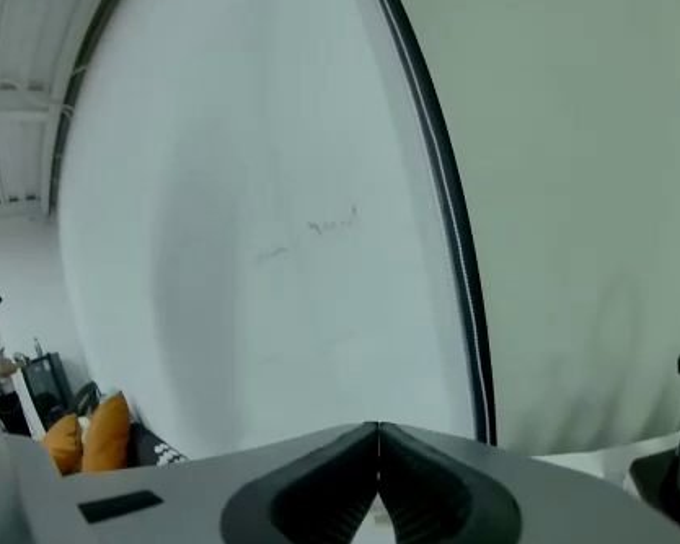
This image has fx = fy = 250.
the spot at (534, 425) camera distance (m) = 0.245
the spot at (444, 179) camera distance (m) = 0.288
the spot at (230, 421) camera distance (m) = 0.303
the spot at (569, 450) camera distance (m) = 0.215
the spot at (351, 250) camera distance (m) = 0.171
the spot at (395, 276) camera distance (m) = 0.157
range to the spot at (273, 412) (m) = 0.247
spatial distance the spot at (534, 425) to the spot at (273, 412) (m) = 0.360
